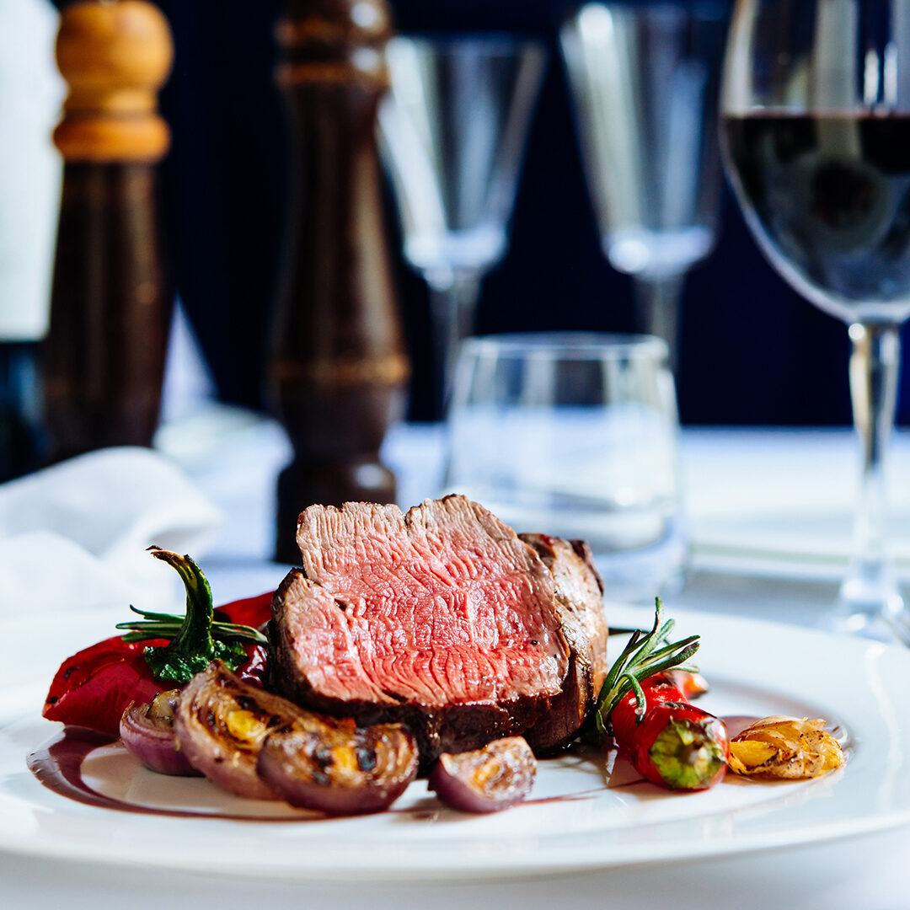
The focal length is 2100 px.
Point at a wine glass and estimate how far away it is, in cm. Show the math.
Pixel: (457, 163)
Edges: (439, 411), (466, 37)
Size in the image = √((466 − 439)² + (411 − 37)²) = 375 px
Real size ≈ 17.8 cm
Distance from the camera = focal length × real size / size in the image = 2100 × 17.8 / 375 = 99.7 cm
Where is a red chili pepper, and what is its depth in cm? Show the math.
Pixel: (131, 674)
Edges: (42, 713), (270, 616)
Size in the image = √((270 − 42)² + (713 − 616)²) = 248 px
Real size ≈ 6.5 cm
Distance from the camera = focal length × real size / size in the image = 2100 × 6.5 / 248 = 55.0 cm
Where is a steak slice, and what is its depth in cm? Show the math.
Pixel: (420, 622)
Edges: (281, 586), (567, 666)
Size in the image = √((567 − 281)² + (666 − 586)²) = 297 px
Real size ≈ 7.8 cm
Distance from the camera = focal length × real size / size in the image = 2100 × 7.8 / 297 = 55.2 cm
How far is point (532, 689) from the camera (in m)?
0.534
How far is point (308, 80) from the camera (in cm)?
86.2
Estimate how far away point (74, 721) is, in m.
0.553
